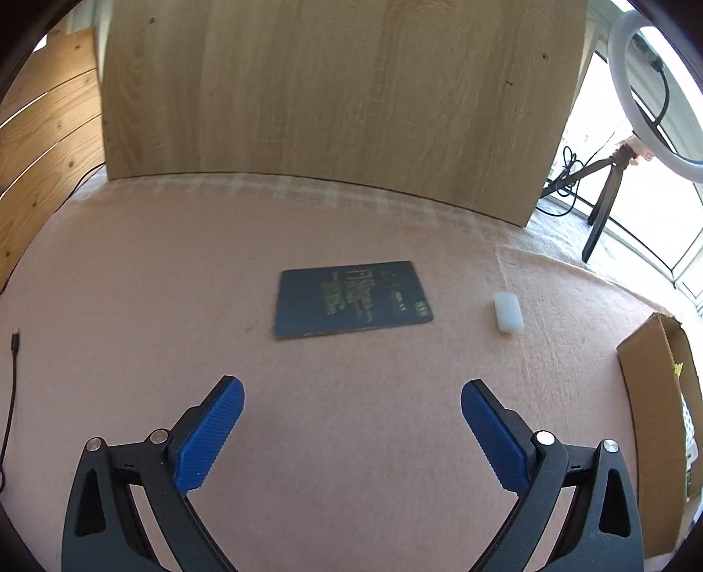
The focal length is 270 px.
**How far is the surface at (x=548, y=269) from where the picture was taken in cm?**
About 24.8 cm.

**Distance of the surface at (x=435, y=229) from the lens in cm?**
About 24.9 cm.

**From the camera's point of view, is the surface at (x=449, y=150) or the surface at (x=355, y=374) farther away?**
The surface at (x=449, y=150).

